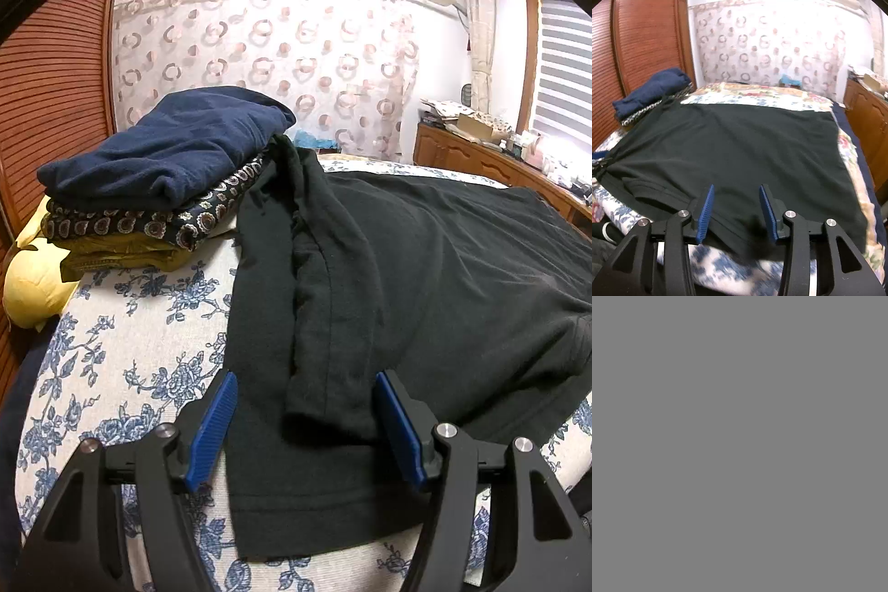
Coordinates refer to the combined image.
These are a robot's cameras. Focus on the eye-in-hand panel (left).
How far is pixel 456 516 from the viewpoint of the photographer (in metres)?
0.04

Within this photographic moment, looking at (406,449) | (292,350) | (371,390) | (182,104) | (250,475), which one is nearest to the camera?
(406,449)

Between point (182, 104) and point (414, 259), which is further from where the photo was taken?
point (182, 104)

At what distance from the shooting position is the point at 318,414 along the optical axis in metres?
0.10

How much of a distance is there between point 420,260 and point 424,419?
4.99 inches

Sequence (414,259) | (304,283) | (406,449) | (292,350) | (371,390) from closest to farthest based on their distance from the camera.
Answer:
(406,449) < (371,390) < (292,350) < (304,283) < (414,259)

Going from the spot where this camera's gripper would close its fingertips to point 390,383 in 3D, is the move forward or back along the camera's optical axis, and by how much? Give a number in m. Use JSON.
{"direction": "back", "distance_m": 0.031}

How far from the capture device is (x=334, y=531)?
0.08 m

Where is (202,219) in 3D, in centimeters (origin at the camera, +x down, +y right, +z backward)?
(-5.2, -6.3, -17.5)

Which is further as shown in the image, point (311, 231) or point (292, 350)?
point (311, 231)

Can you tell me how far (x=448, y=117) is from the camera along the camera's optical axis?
1.54 meters

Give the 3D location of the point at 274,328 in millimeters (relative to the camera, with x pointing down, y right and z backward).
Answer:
(17, -11, -145)

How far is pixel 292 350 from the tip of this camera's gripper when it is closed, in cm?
1.4

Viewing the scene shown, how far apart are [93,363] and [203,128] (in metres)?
0.21

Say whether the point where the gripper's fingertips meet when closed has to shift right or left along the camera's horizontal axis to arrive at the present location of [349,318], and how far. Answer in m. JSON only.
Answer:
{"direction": "right", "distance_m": 0.021}

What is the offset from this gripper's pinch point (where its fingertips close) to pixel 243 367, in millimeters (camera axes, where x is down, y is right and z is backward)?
(-3, -30, -1)

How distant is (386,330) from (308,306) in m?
0.04

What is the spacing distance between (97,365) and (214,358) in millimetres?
76

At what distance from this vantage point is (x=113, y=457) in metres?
0.06

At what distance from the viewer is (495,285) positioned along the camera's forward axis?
0.17 m

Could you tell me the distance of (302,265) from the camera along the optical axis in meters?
0.17

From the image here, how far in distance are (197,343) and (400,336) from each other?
10.8 cm

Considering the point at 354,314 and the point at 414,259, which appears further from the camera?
the point at 414,259

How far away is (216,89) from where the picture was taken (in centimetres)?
30.6

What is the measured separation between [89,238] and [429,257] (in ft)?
0.84

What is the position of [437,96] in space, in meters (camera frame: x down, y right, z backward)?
(-1.740, 1.193, -1.724)

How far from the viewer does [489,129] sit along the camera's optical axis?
1.28 m
